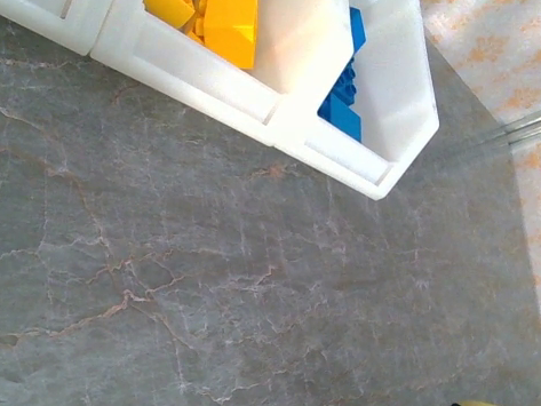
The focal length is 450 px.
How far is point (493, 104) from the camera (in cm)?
73.4
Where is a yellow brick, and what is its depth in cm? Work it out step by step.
Position in the image: (230, 18)
Endpoints: (203, 27), (256, 28)
Apparent span = √((256 - 203)² + (28 - 27)²) = 53 px
Real span ≈ 3.0 cm
Depth = focal length · real span / apparent span = 450 · 3.0 / 53 = 25.5 cm
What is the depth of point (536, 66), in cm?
67.1
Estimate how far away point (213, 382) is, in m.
0.238
